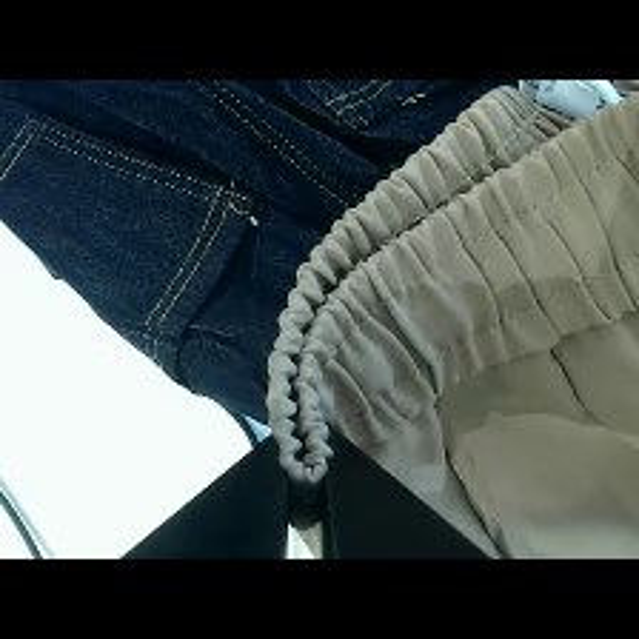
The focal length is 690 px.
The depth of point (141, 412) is 0.356 m.
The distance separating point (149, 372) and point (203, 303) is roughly 0.077 m.
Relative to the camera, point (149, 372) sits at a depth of 0.354 m.
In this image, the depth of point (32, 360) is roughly 0.375 m.
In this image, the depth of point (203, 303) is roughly 0.294 m.
